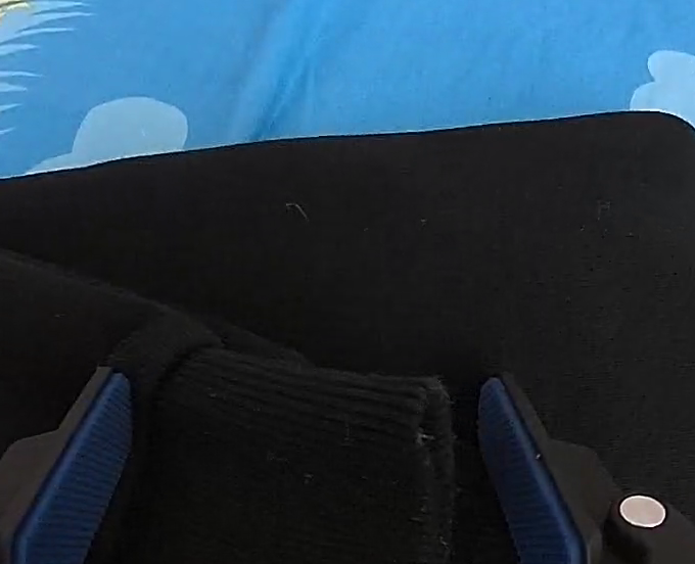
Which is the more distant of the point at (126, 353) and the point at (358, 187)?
point at (358, 187)
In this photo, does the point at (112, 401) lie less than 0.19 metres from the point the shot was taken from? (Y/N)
Y
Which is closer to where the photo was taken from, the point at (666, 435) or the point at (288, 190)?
point at (666, 435)
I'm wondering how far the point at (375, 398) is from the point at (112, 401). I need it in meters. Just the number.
0.043
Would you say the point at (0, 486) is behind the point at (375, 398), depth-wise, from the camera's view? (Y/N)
N
